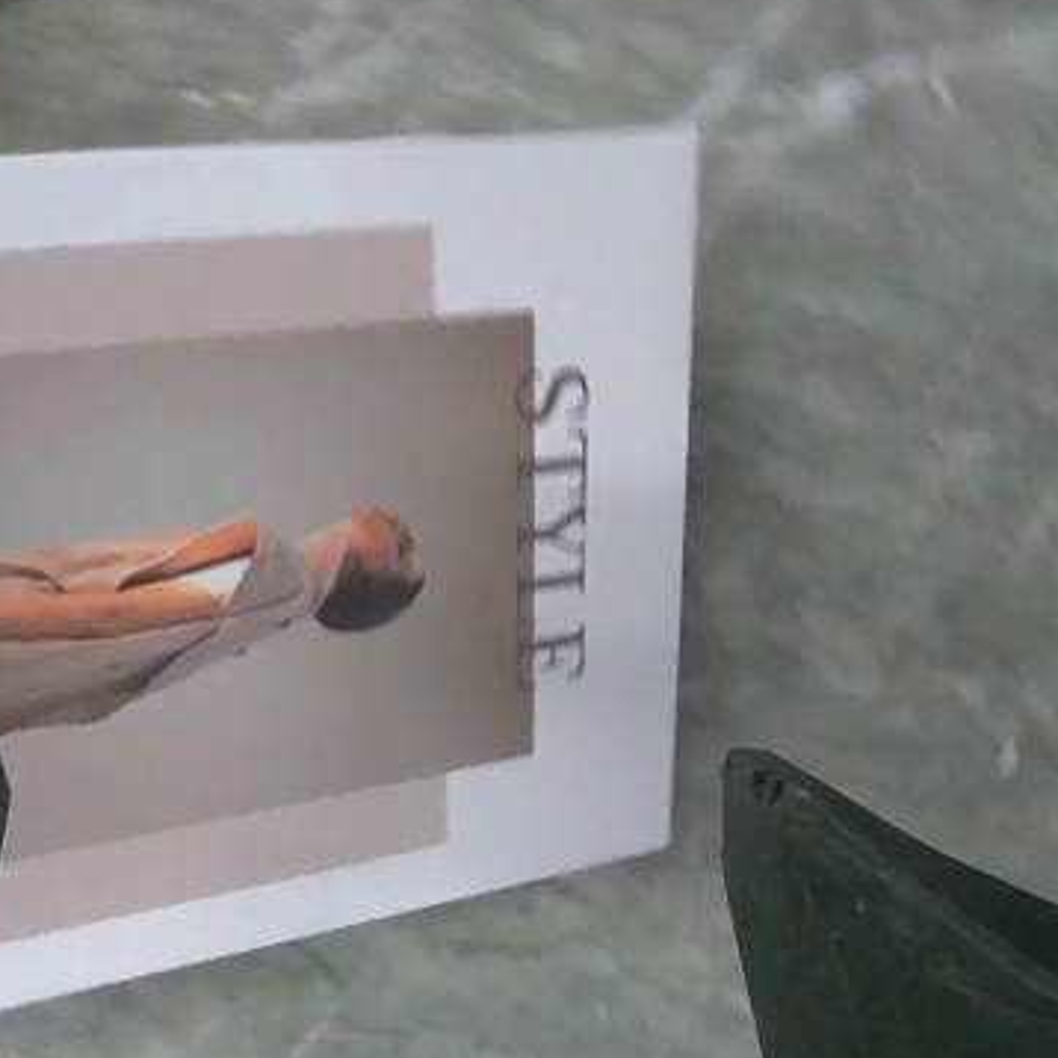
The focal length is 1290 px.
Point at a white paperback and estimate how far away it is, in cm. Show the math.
Pixel: (143, 456)
Edge pixels: (0, 160), (40, 998)
Size in the image = sqrt((40 - 0)^2 + (998 - 160)^2) = 839 px
Real size: about 15.3 cm
Depth = focal length * real size / size in the image = 1290 * 15.3 / 839 = 23.5 cm
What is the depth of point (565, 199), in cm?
23.5
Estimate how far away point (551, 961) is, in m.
0.327
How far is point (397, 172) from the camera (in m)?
0.223
